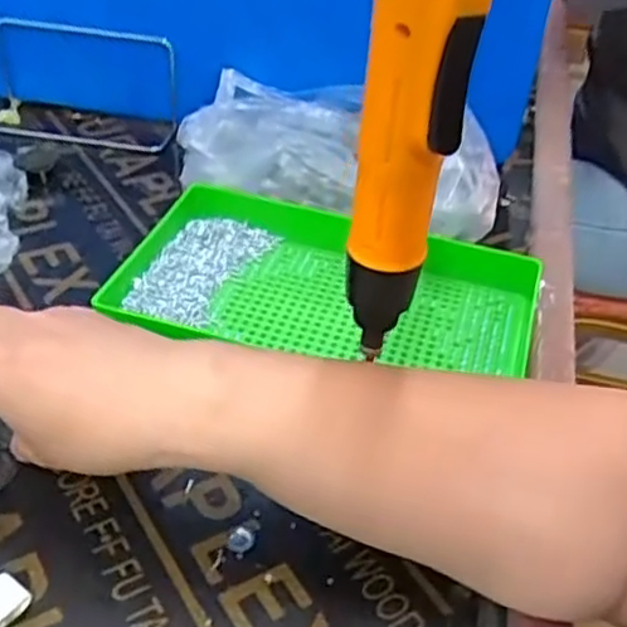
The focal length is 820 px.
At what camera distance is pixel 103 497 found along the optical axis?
1.333 feet

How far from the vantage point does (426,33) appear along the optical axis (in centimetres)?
26.9

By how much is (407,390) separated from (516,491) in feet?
0.205

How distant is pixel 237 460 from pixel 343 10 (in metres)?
0.341

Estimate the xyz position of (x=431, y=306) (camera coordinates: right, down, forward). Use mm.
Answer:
(76, -4, 528)

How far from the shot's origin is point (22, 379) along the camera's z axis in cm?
34.6

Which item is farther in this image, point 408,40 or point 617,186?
point 617,186

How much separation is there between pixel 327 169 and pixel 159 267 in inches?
5.17

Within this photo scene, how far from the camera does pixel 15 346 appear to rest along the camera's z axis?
14.07 inches

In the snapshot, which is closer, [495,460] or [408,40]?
[408,40]

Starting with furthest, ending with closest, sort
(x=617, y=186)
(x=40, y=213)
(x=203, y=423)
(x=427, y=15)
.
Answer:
(x=617, y=186)
(x=40, y=213)
(x=203, y=423)
(x=427, y=15)

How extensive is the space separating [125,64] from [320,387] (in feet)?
1.530

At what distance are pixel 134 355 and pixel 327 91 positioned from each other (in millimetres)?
385

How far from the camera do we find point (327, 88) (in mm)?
660

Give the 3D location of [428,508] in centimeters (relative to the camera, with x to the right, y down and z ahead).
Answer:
(4.8, 8.1, 33.9)

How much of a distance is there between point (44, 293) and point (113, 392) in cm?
22.4

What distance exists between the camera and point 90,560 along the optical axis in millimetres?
382

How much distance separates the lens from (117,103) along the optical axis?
74.4 centimetres

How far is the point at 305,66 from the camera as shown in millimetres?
640

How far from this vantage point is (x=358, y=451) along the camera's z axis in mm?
338

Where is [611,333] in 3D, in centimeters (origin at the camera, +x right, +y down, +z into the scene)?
(40.1, 2.7, 109.1)

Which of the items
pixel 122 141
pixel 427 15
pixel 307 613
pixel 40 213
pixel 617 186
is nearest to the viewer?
pixel 427 15

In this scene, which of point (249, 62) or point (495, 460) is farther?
point (249, 62)
